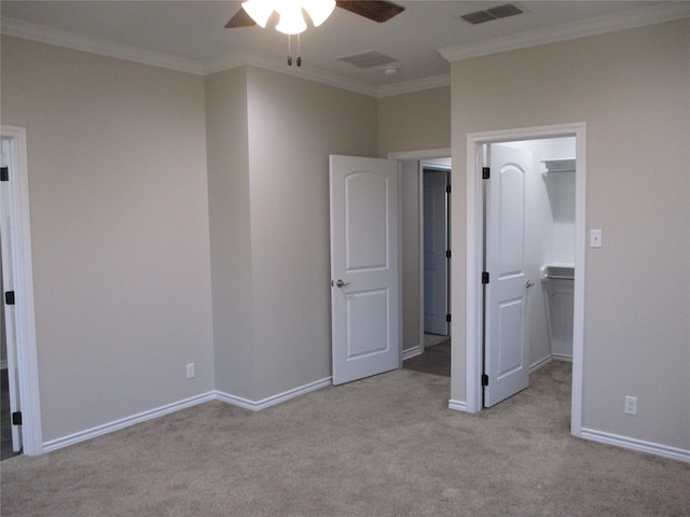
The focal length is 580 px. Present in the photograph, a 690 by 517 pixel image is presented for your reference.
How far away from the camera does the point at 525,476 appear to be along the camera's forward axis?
3.14 meters

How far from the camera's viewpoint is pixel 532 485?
304 cm

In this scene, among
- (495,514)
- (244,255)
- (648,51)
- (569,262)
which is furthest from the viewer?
(569,262)

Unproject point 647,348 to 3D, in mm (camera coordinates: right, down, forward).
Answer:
(1765, 525, 3377)

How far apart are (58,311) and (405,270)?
10.3 ft

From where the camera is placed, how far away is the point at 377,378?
5.00 metres

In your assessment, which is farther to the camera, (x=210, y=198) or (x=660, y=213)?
(x=210, y=198)

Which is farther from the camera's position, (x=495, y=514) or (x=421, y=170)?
(x=421, y=170)

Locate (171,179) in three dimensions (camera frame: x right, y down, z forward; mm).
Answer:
(-1246, -571, 4168)

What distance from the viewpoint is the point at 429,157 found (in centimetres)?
499

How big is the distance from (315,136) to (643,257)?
2524mm

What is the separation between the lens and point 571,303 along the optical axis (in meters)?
5.43

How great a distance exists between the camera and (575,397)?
143 inches

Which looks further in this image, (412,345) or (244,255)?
(412,345)

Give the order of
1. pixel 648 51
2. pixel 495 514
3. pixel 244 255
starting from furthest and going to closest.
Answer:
pixel 244 255
pixel 648 51
pixel 495 514

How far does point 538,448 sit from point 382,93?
127 inches

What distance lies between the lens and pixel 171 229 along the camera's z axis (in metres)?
4.18

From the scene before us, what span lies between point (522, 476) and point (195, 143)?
3.14m

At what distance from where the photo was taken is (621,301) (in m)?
3.44

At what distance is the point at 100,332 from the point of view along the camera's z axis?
150 inches

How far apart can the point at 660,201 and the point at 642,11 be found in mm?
1065

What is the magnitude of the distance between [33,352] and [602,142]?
143 inches

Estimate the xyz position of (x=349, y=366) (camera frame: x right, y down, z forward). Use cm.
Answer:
(4, 91, 487)
